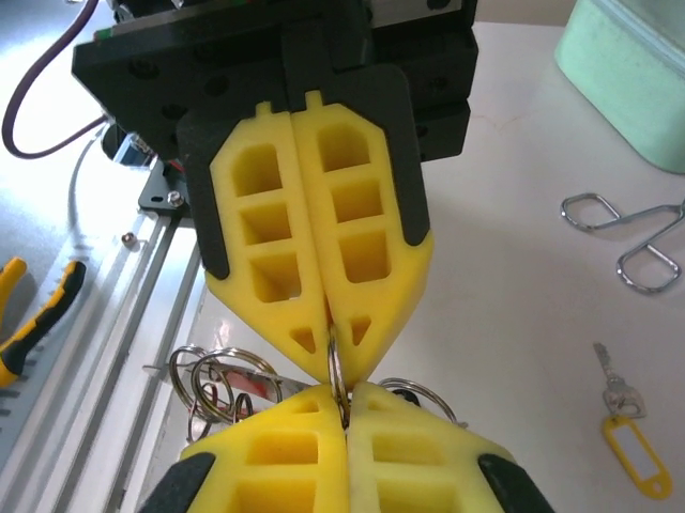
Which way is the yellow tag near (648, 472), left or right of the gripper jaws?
right
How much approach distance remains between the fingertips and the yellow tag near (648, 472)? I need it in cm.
10.0 cm
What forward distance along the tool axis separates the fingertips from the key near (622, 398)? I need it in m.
0.140 m
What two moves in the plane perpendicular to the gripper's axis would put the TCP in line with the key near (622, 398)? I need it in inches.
right: 7.3 in, then down: 5.4 in
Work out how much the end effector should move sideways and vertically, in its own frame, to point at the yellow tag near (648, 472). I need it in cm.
right: 18.4 cm, then down: 15.9 cm
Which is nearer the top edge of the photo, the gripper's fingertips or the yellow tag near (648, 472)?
the gripper's fingertips
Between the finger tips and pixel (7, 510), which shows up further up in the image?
the finger tips
